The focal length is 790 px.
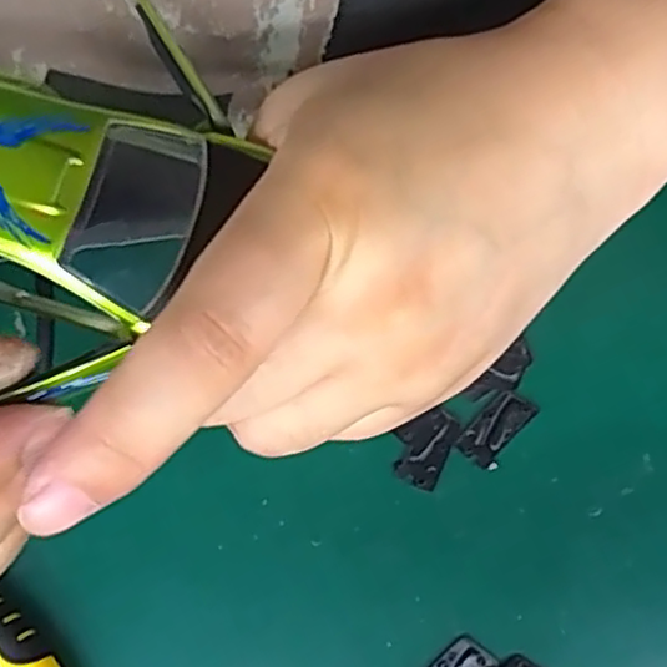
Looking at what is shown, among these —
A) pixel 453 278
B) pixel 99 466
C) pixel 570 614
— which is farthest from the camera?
pixel 570 614

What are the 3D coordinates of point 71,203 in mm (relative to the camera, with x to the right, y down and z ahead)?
(-54, -27, 173)

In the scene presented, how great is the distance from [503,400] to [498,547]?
0.059 m

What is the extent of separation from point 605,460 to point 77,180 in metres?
0.228

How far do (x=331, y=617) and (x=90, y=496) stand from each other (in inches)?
7.54

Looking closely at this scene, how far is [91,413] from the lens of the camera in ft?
0.430

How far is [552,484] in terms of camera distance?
1.010ft

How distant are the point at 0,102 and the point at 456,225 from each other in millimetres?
103

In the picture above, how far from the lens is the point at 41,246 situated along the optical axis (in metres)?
0.172

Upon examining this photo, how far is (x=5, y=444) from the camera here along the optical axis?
16.9cm

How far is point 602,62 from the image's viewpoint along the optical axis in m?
0.175

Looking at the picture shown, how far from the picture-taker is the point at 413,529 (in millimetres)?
308

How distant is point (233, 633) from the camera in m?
0.303

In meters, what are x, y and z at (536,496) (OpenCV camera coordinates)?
(0.082, 0.066, 0.307)

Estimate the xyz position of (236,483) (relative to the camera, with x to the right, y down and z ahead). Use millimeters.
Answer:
(-38, 61, 320)

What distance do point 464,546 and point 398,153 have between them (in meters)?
0.197

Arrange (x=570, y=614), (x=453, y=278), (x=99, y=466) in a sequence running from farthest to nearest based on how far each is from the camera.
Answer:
(x=570, y=614) → (x=453, y=278) → (x=99, y=466)

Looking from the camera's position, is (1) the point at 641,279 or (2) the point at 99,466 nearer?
(2) the point at 99,466

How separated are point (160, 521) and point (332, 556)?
7.0cm

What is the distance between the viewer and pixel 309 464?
0.319 metres

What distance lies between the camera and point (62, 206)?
173 mm

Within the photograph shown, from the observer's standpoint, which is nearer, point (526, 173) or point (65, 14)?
point (526, 173)

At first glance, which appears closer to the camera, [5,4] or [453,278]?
[453,278]
